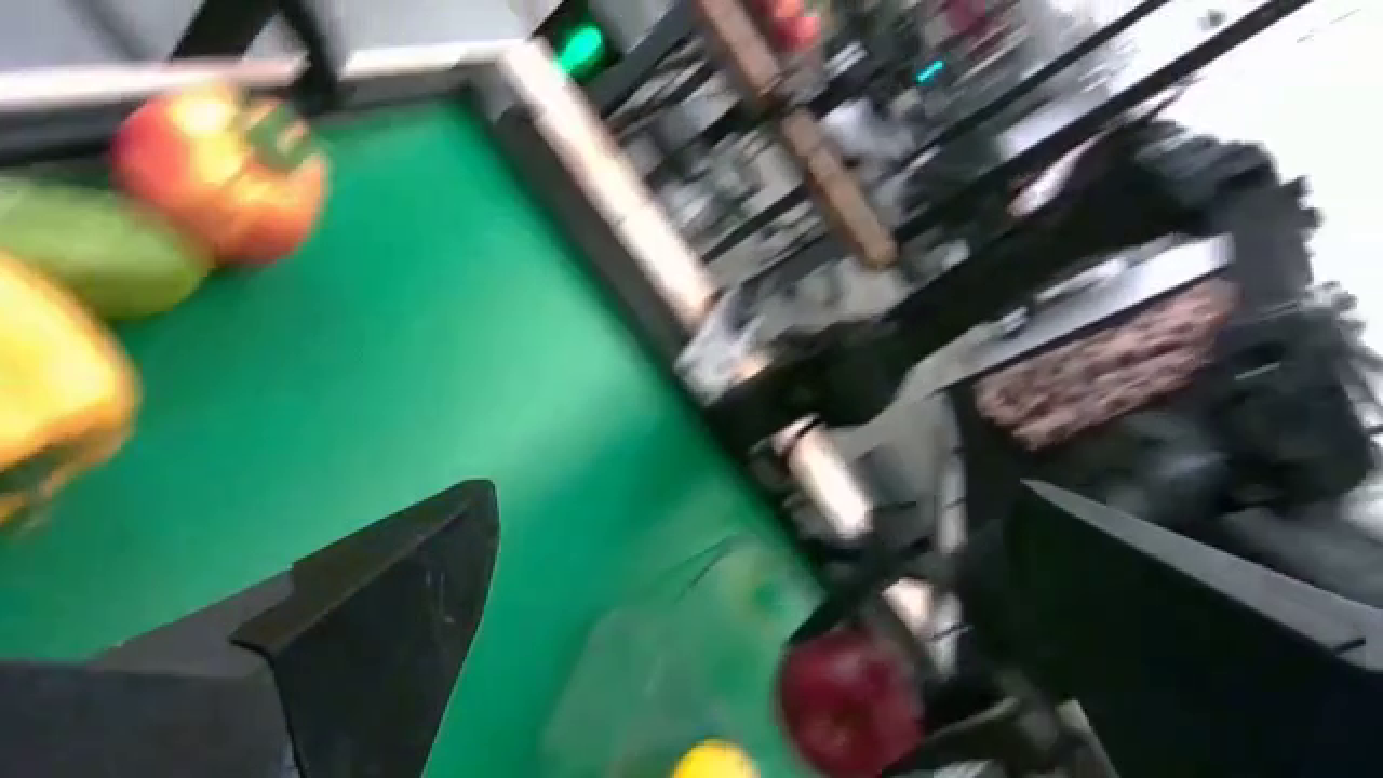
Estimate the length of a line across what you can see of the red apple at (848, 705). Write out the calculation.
Physical size ≈ 6.4 cm
Edges: (784, 727), (914, 684)
Size in pixels = √((914 - 784)² + (727 - 684)²) = 137 px
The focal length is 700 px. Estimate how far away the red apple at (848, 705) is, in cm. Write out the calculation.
Distance from the camera = focal length × physical size / size in pixels = 700 × 6.4 / 137 = 32.7 cm
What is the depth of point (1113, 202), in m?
0.483
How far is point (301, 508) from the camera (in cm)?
32.5
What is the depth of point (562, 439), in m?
0.482
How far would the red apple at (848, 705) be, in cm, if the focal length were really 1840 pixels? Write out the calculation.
Distance from the camera = focal length × physical size / size in pixels = 1840 × 6.4 / 137 = 86.0 cm
